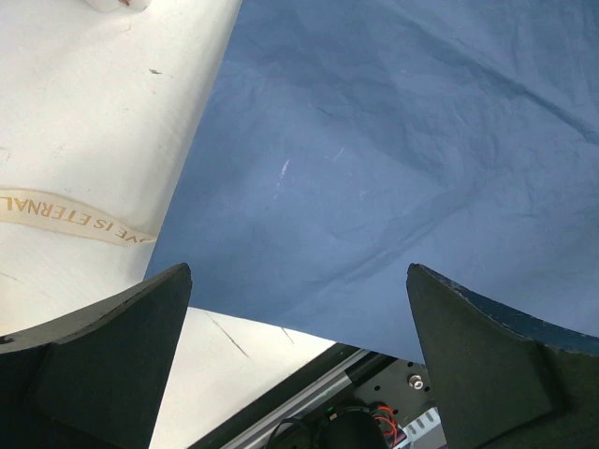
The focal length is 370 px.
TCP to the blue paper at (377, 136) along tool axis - 160 mm.
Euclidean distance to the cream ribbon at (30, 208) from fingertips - 217 mm.
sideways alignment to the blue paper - Right by 62 mm.
